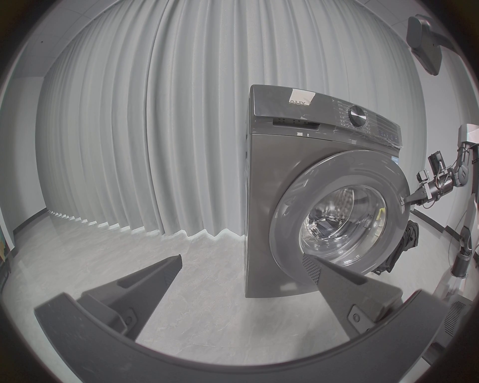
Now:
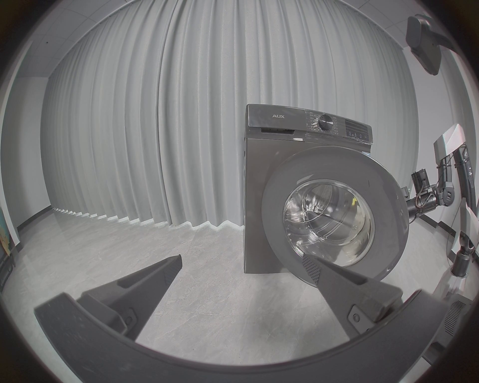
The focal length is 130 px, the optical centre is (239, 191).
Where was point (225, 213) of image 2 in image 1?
[224, 221]
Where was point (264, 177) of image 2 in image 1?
[276, 190]
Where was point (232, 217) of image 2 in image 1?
[232, 226]
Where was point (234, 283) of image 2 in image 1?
[233, 309]
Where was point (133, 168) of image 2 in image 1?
[121, 171]
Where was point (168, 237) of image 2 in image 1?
[159, 249]
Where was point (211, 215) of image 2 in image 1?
[208, 224]
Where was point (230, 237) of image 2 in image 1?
[230, 250]
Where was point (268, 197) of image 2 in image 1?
[280, 219]
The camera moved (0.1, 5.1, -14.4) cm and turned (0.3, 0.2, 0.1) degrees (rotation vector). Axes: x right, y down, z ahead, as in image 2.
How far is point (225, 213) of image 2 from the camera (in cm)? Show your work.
Same point in image 1: (224, 221)
Lens distortion: small
Corrected for the turn = (224, 221) rotated by (-0.3, -0.2, -0.1) degrees = (224, 222)
Disparity in y = 222 − 213 = 9 px, too small to triangulate
Depth by eye ≈ 113.8 cm
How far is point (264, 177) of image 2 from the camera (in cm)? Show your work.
Same point in image 1: (276, 190)
Lens distortion: small
Corrected for the turn = (276, 190) rotated by (-0.3, -0.2, -0.1) degrees = (276, 191)
Disparity in y = 191 − 177 = 14 px
Pixels from centre = 191 − 191 = 0 px
Depth = (focal length × move down − pixels from centre × move ahead) / disparity = (130 × 5.1 − 0 × (-14.4)) / 14 = (663 − 0) / 14 = 663 / 14 = 47.4 cm
